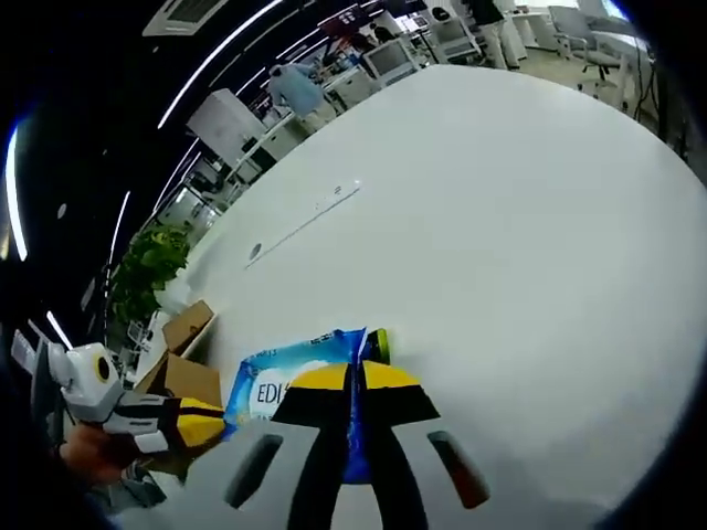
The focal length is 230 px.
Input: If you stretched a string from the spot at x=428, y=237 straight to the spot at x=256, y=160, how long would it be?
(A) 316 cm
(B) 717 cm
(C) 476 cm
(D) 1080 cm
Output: C
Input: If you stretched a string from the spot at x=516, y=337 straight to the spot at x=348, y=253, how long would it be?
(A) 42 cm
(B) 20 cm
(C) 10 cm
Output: B
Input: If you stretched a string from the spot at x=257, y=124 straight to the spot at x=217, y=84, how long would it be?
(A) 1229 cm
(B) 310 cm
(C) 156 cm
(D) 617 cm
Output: C
